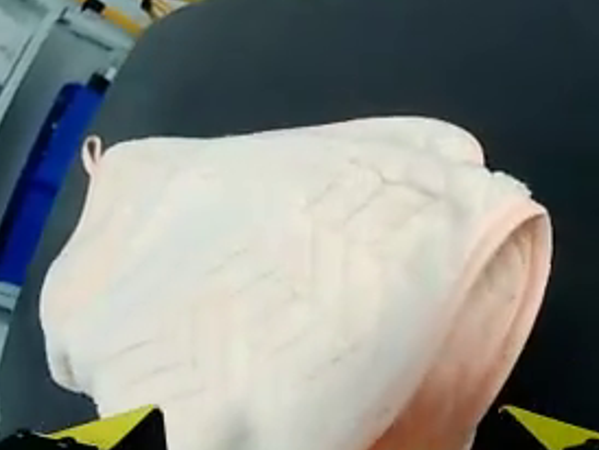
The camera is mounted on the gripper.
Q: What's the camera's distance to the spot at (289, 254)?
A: 16.7 centimetres
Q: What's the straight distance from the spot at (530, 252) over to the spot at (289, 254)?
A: 8.4 centimetres
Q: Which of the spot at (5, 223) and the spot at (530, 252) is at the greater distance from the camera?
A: The spot at (5, 223)
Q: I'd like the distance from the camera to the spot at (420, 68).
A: 20.1 centimetres
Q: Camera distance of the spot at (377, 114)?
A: 21.0 centimetres
